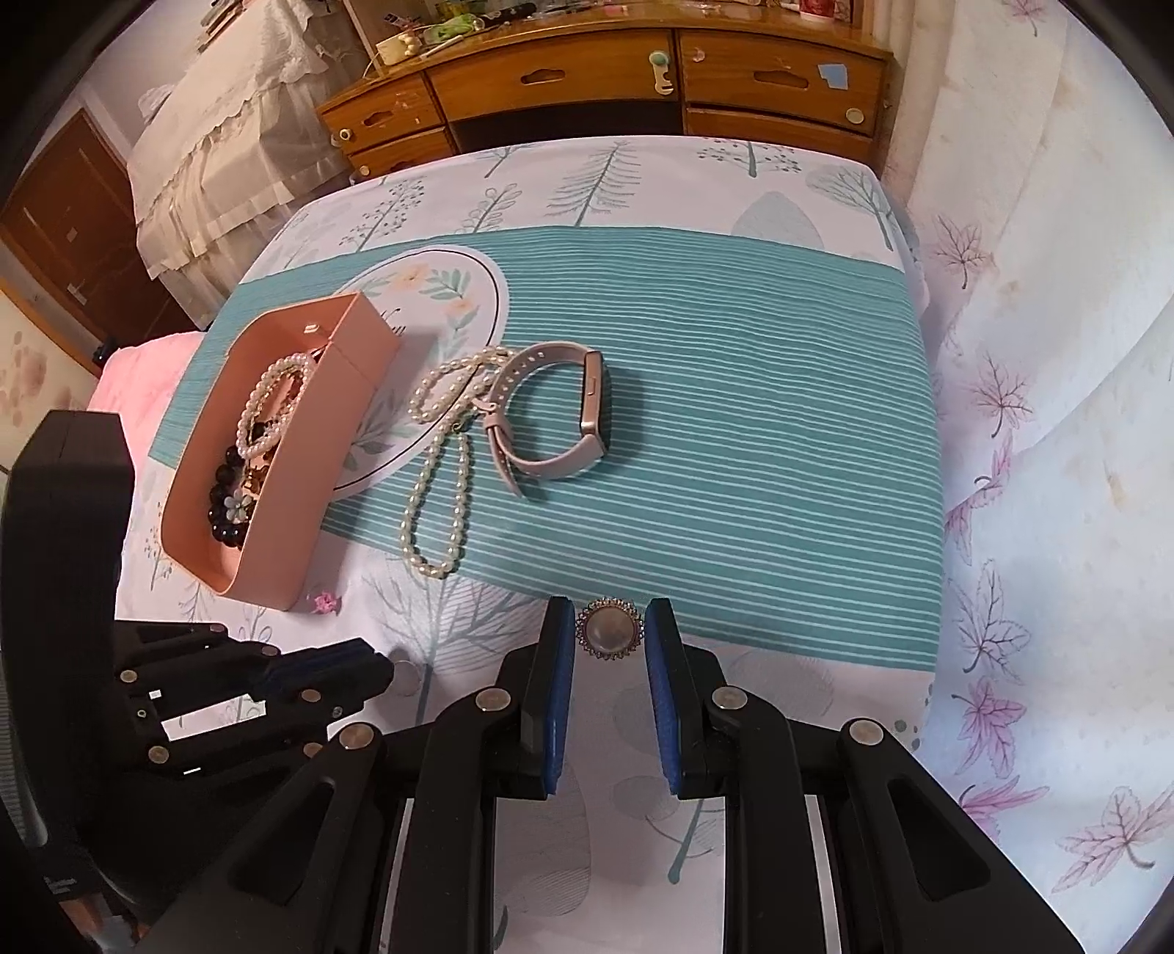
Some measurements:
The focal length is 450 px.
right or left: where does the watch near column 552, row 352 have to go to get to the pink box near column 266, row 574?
left

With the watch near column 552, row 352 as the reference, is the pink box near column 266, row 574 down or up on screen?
down

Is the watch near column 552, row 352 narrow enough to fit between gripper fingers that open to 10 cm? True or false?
true

